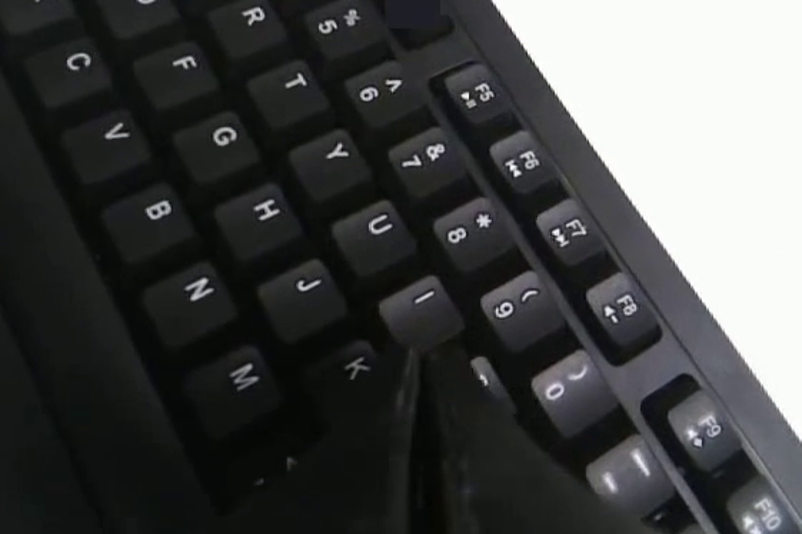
Left/right offset of the keyboard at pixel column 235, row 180 with respect to the end effector?
Should be 38mm to the left.
Along the approach direction, how far is the keyboard past the fingertips?
Still 42mm.
Along the gripper frame's vertical axis, how far is the keyboard from where the gripper points?
Around 33mm up, I think.
